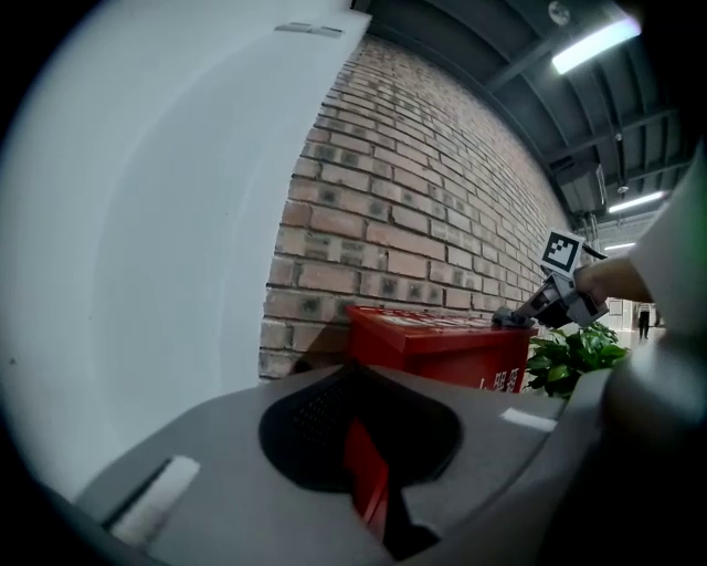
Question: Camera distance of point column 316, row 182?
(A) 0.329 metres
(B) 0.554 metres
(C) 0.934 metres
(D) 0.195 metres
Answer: A

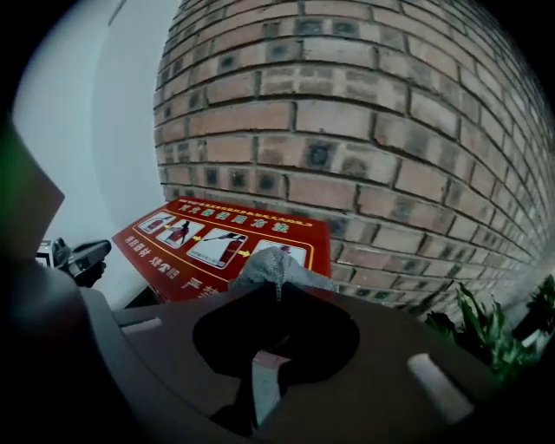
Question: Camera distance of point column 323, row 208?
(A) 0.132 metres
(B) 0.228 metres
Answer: B

